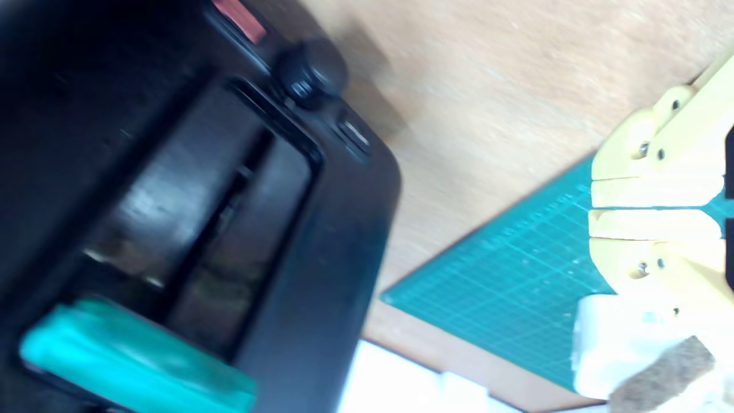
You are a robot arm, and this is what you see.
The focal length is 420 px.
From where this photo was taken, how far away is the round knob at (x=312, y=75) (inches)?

About 8.7 in.

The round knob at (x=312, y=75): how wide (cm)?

About 3.6 cm.

